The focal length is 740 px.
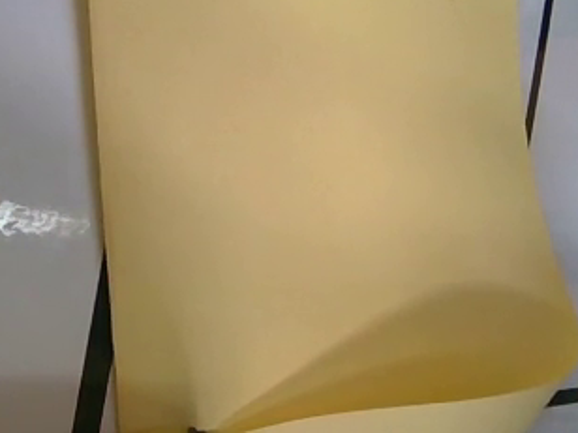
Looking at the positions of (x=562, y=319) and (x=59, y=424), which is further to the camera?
(x=562, y=319)

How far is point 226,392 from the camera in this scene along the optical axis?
0.327 ft

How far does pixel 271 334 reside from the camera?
0.10m

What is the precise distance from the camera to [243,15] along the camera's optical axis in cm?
9.4

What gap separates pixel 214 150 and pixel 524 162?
0.09 meters

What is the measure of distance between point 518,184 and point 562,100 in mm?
26

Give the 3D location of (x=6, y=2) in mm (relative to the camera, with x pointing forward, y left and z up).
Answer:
(69, 28, 21)

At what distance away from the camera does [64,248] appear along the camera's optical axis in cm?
7.8

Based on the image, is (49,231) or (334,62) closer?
(49,231)

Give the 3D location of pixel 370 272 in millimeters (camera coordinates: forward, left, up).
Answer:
(122, -13, -9)

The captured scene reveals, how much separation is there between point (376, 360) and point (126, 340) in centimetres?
5.3

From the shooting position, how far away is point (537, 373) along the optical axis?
0.585ft

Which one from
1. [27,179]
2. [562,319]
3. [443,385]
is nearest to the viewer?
[27,179]

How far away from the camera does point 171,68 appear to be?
0.09 metres

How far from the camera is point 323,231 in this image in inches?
4.38

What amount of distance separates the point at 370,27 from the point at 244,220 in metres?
0.04

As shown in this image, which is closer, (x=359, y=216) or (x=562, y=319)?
(x=359, y=216)

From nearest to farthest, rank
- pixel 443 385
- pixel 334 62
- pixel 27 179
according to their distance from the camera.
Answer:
pixel 27 179 < pixel 334 62 < pixel 443 385

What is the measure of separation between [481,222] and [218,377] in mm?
71

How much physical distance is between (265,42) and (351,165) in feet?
0.09

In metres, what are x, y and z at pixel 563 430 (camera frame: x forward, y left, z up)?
(0.198, -0.068, -0.054)

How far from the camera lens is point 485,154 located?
0.15 m

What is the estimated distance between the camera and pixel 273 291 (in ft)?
0.34
